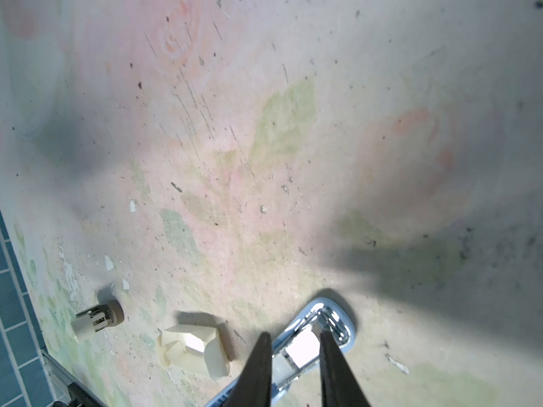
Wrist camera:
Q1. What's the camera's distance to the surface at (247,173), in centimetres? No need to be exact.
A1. 14 centimetres

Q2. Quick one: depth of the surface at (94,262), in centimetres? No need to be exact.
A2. 30 centimetres

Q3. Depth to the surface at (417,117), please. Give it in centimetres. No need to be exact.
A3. 8 centimetres

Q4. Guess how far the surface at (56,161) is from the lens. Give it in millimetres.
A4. 303 millimetres

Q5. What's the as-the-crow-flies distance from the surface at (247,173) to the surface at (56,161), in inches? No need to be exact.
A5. 12 inches

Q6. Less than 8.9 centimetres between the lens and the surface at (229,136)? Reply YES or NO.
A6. NO

